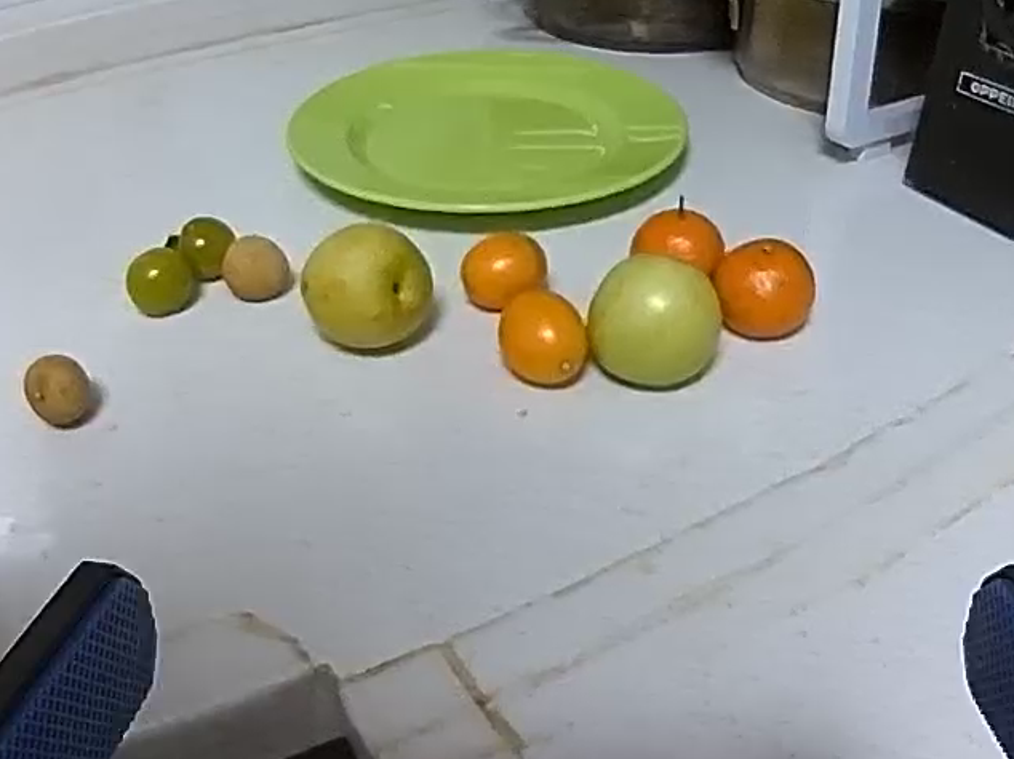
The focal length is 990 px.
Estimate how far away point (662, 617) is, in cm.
27.5
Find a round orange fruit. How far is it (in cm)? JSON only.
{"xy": [765, 282], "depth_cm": 38.4}
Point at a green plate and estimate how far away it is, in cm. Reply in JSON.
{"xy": [488, 131], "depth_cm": 56.4}
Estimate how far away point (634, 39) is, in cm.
69.8
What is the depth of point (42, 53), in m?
0.636
